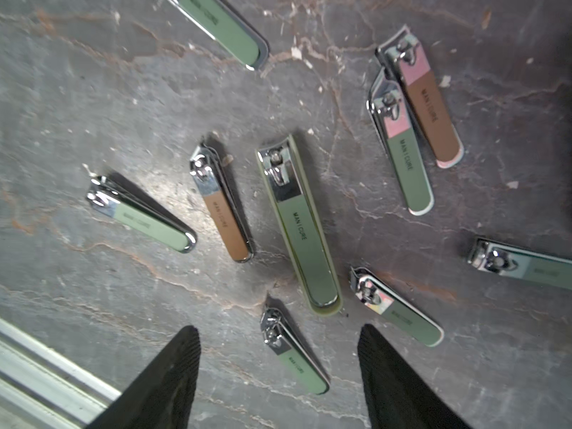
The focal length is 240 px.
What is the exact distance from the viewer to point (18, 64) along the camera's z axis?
0.114 metres

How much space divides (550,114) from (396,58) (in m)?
0.071

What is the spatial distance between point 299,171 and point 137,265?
0.104 metres

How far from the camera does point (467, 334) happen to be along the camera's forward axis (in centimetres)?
12.8

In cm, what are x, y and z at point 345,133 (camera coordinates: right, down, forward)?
(2.7, -3.5, 11.1)

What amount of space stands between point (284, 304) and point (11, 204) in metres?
0.163

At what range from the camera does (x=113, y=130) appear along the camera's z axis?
0.389ft

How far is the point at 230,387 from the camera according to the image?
0.147m

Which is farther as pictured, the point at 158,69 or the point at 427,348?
the point at 427,348

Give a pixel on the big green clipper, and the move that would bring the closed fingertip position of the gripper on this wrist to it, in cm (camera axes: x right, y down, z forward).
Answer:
[300, 226], offset (0.9, -4.3, 1.4)

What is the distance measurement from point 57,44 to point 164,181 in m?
0.078

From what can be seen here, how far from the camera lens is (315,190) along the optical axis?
0.118 meters

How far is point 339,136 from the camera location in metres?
0.112

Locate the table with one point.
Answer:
(53,111)

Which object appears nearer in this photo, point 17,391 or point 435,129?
point 435,129

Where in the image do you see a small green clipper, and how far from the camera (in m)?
(292, 352), 0.127 m

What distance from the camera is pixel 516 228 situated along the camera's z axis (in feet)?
0.376

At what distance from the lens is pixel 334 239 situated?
12.2 cm

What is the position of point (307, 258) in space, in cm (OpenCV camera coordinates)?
(1.0, 1.9, 11.6)

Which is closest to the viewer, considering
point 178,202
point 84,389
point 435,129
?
point 435,129
